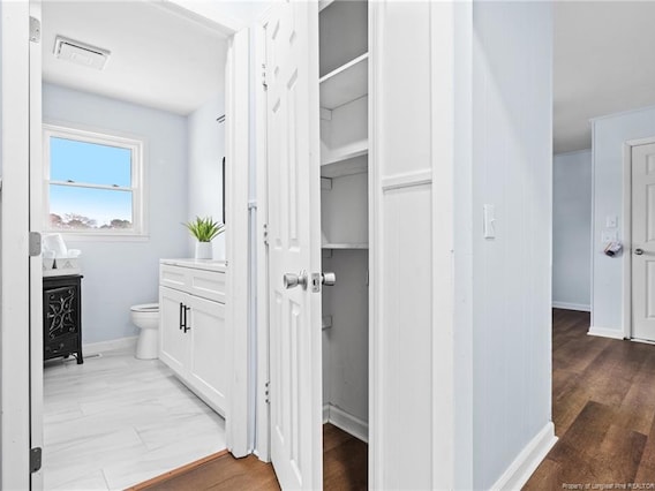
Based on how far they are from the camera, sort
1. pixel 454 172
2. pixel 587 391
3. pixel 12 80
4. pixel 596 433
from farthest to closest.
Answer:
1. pixel 587 391
2. pixel 596 433
3. pixel 12 80
4. pixel 454 172

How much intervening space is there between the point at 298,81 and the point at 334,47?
0.85 metres

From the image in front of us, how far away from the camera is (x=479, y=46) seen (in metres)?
1.25

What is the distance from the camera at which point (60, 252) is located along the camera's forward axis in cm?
299

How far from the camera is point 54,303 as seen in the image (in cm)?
282

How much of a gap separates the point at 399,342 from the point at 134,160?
3598mm

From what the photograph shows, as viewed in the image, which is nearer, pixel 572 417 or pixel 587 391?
pixel 572 417

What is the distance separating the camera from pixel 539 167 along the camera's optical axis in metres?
1.71

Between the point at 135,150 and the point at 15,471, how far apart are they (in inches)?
126

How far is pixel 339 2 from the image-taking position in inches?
71.3

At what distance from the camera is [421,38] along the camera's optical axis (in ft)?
3.67

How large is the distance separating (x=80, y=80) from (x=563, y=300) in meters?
7.00

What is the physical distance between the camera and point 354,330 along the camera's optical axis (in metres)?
1.99

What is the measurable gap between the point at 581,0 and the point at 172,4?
2.35 m

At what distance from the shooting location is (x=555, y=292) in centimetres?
609

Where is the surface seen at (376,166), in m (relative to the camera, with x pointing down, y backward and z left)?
(-0.27, -1.25, -0.16)

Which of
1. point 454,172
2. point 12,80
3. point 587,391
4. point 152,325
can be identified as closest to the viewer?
point 454,172

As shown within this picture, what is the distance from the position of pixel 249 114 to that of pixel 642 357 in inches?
153

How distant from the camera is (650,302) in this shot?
3.88 m

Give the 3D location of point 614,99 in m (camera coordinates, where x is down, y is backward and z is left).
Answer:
(-1.43, -3.68, -2.80)

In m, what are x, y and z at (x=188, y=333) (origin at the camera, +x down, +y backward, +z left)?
(0.60, -2.48, 0.95)

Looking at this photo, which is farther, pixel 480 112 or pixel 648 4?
pixel 648 4

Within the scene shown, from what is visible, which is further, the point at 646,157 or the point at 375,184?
the point at 646,157
